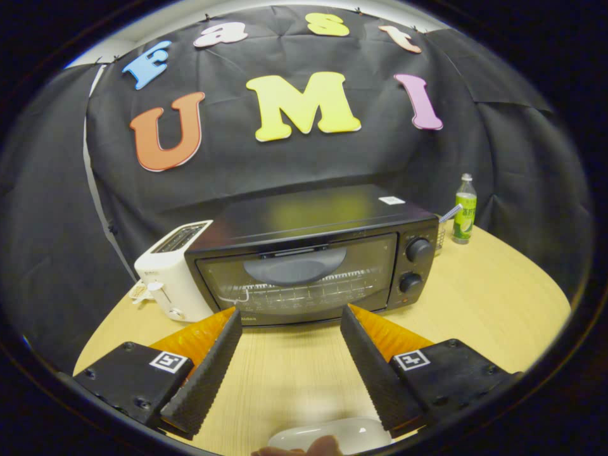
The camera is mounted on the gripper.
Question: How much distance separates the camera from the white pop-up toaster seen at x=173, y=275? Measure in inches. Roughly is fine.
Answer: 10 in

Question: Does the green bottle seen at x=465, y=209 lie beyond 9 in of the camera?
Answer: yes

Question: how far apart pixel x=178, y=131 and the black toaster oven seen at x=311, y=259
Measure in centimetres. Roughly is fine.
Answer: 65 cm

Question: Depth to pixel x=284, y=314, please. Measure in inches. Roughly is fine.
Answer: 10 in

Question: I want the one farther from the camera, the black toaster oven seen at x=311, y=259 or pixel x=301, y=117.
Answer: pixel x=301, y=117

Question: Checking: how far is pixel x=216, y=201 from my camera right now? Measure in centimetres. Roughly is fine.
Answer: 60 cm

